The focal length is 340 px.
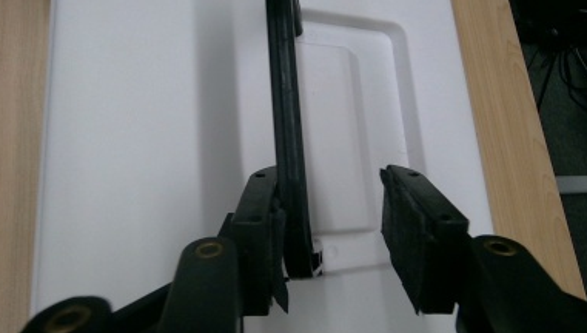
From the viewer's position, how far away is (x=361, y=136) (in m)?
0.142

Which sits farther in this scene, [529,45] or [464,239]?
[529,45]

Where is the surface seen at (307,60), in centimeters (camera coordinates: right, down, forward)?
(0.6, -4.5, 14.2)

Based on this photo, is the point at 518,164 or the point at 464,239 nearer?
the point at 464,239

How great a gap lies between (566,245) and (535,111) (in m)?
0.152

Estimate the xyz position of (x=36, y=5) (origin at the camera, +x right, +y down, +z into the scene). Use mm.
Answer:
(-185, -116, 247)

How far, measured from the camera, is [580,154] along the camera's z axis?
1.313m

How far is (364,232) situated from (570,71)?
1.773 meters

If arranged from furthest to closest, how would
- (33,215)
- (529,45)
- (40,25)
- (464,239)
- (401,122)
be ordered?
1. (529,45)
2. (40,25)
3. (33,215)
4. (401,122)
5. (464,239)

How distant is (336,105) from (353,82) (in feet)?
0.049

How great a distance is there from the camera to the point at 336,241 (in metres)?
0.129

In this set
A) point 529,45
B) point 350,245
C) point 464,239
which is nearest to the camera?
point 464,239

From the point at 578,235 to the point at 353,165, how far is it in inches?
60.42

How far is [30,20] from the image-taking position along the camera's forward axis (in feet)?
0.801

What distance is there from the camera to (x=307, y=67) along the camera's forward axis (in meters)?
0.141

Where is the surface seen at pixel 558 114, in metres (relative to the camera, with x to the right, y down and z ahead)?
(1.082, -0.211, 1.323)

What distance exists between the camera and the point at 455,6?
369 mm

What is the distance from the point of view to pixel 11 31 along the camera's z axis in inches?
9.43

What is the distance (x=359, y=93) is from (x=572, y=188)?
150.5 cm

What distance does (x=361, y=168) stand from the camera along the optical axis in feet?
0.451

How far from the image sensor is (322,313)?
11.9 cm

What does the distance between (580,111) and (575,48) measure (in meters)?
0.299

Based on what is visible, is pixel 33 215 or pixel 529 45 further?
pixel 529 45
